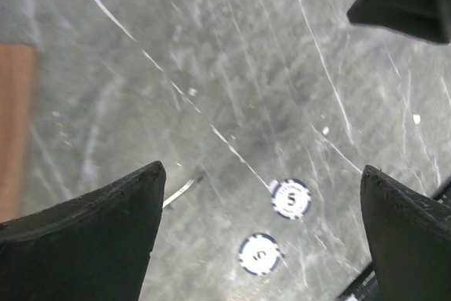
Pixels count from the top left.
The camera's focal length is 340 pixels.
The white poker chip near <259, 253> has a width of 41 mm.
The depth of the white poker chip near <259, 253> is 334 mm.
